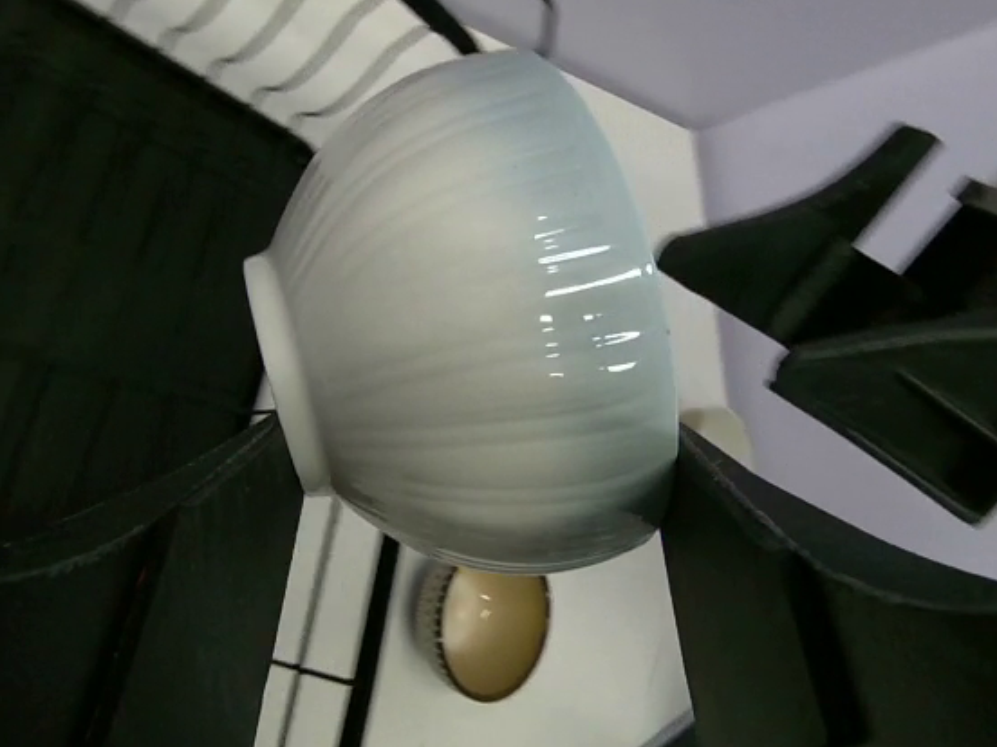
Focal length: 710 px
Query: How far is the white bowl @ (454, 289) to the brown bowl @ (483, 623) (millimeters)? Leave out the unit.
Result: 483
Query: How far should the jaws open to grab the white bowl @ (454, 289) (millimeters)? Leave out the unit.
Result: 71
Query: Say which is nearer to the lens: the white bowl @ (454, 289) or the brown bowl @ (483, 623).
Result: white bowl
